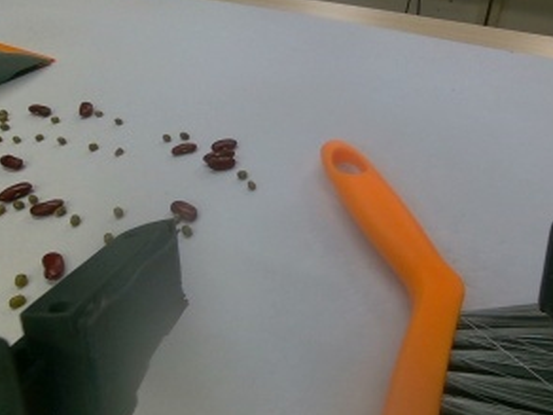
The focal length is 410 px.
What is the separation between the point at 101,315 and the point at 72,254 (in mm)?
149

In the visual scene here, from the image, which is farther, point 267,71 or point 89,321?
point 267,71

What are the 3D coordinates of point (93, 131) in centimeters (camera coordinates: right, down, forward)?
(-11.5, -4.8, 27.7)

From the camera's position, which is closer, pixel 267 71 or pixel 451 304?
pixel 451 304

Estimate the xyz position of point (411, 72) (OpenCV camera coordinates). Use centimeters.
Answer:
(10.2, -10.1, 30.0)

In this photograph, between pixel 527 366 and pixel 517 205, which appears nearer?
pixel 527 366

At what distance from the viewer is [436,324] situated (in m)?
0.137

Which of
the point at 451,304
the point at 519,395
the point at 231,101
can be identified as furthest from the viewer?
the point at 231,101

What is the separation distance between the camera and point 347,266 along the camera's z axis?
0.179 m

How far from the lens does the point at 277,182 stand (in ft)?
0.733

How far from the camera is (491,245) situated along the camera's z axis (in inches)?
7.03

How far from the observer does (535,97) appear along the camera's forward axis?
263 mm

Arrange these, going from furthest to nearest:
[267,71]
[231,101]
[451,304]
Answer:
1. [267,71]
2. [231,101]
3. [451,304]

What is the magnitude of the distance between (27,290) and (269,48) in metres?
0.256

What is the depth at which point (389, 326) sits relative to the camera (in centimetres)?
15.6

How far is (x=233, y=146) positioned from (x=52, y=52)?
23.3cm

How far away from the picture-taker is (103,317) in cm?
6.7

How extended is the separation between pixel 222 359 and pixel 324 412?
0.042 meters

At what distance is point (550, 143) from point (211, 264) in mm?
205

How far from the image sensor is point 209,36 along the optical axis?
0.376 metres

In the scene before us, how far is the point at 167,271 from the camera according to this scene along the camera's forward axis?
0.089 metres

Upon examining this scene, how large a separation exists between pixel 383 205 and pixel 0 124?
0.852ft

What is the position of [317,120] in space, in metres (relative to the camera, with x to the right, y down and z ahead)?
(0.027, -0.056, 0.264)
